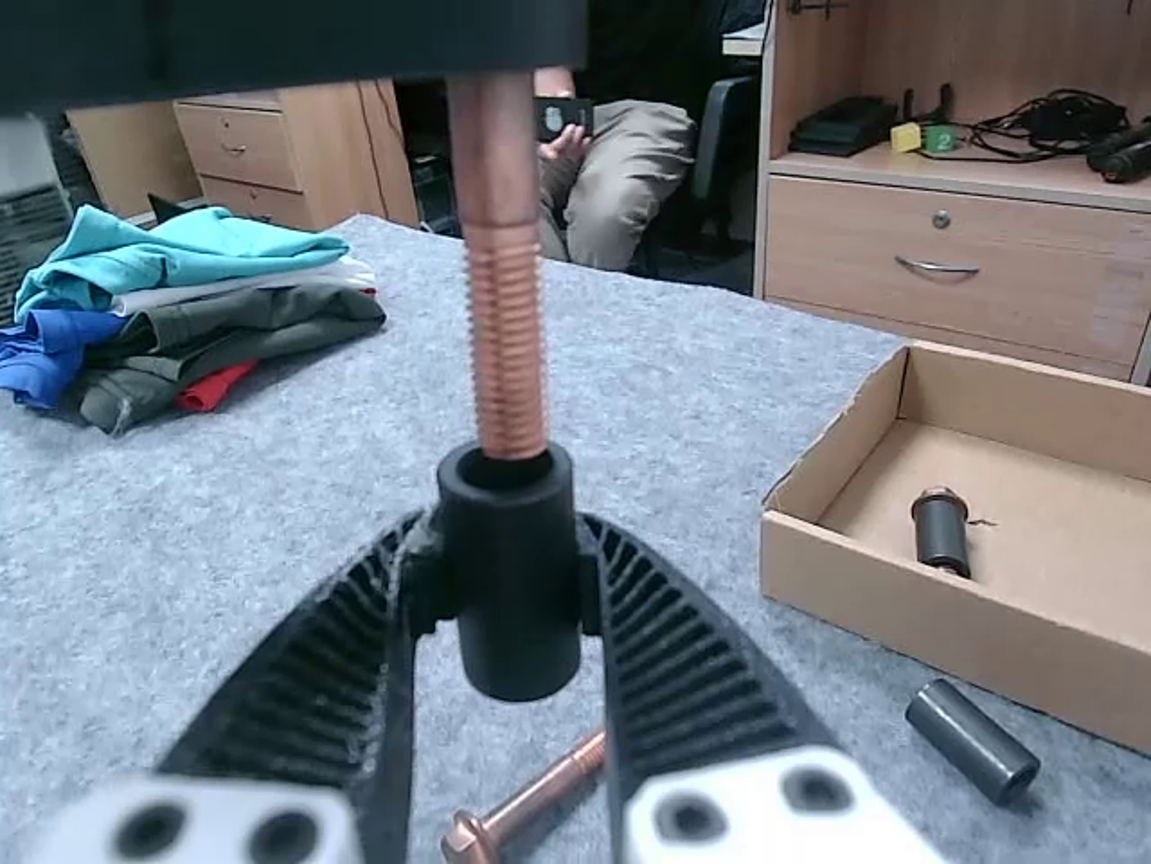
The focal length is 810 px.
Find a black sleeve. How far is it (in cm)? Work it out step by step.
Location: (513, 621)
Edges: (445, 575), (580, 569)
Size in the image = sqrt((580 - 445)**2 + (575 - 569)**2) = 135 px
Actual size ~ 2.0 cm
Depth = focal length * actual size / size in the image = 810 * 2.0 / 135 = 12.0 cm
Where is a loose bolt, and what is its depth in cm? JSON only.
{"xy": [526, 807], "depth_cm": 24.1}
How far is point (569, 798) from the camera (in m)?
0.250
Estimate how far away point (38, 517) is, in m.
0.416
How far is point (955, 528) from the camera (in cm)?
31.1
